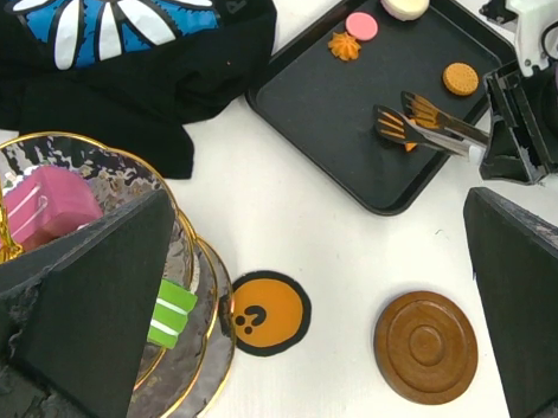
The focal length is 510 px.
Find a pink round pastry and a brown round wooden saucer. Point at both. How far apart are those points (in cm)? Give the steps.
Pink round pastry: at (360, 26), depth: about 69.5 cm
Brown round wooden saucer: at (425, 346), depth: about 52.0 cm
Offset across the image: about 36.7 cm
Depth offset = 69.5 - 52.0 = 17.5 cm
Total distance = sqrt(offset across the image^2 + depth offset^2) = sqrt(36.7^2 + 17.5^2) = 40.7 cm
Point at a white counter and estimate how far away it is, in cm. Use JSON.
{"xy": [335, 246], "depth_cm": 55.6}
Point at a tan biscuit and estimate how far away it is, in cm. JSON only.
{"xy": [460, 78], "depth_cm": 68.6}
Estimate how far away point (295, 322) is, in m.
0.51
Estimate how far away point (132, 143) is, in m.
0.54
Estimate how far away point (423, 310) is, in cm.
53.4
